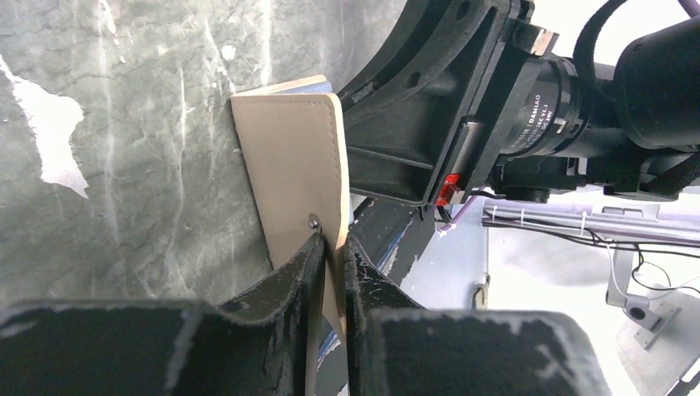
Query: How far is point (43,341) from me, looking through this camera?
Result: 1.3 inches.
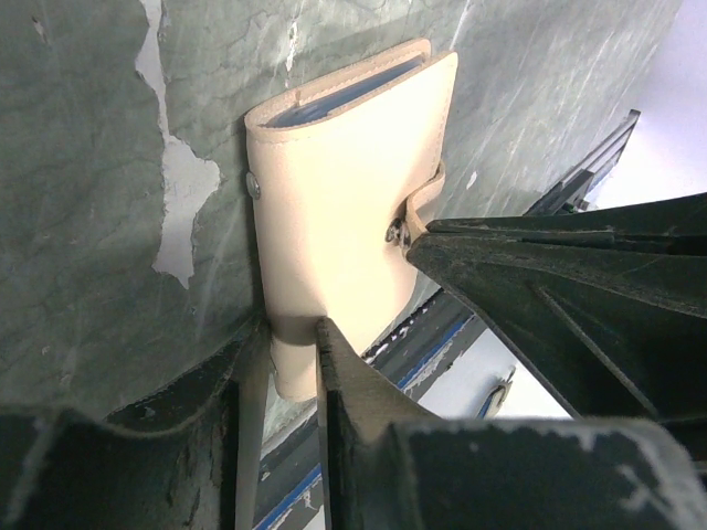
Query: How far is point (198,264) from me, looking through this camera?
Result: 4.6 inches.
